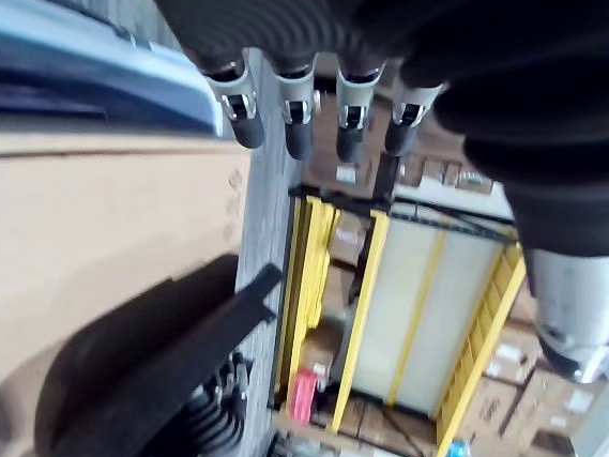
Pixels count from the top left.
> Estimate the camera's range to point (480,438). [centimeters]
166.0 cm
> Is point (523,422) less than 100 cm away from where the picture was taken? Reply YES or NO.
NO
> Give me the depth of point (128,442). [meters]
0.188 m
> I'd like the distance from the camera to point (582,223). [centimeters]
7.8 cm
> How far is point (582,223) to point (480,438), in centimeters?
212.4 cm
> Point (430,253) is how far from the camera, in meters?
1.741 m
